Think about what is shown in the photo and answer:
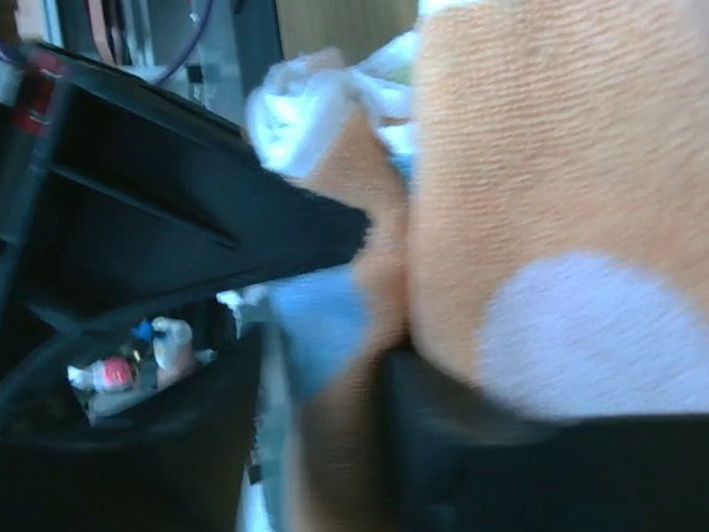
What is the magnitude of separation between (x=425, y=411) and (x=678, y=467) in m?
0.050

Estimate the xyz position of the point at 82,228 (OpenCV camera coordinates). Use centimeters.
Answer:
(-7.3, -1.0, 12.9)

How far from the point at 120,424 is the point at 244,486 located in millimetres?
42

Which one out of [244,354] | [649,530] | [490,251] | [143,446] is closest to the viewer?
[649,530]

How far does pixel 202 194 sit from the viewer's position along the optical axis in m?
0.124

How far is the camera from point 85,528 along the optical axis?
0.048 m

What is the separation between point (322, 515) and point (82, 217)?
0.097 metres

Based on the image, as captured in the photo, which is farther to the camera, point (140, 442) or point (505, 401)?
point (505, 401)

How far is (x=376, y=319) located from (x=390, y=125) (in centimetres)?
4.3

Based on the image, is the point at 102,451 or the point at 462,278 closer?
the point at 102,451

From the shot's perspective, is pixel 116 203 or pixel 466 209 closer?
pixel 466 209

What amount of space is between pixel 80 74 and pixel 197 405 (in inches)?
3.23

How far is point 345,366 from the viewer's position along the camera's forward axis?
0.368 ft

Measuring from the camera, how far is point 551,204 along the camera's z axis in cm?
7.3

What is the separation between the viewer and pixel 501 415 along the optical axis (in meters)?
0.080

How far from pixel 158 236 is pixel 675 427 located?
0.393ft

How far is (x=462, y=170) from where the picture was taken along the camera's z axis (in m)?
0.085

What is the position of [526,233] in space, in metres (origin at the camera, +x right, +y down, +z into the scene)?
(0.027, -0.005, 0.079)

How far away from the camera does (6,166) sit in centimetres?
11.9

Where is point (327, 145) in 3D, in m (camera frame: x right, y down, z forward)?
(-0.006, -0.025, 0.103)

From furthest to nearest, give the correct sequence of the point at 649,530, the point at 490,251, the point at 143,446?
the point at 490,251, the point at 143,446, the point at 649,530

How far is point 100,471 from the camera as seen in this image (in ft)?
0.148

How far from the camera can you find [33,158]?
4.66 inches
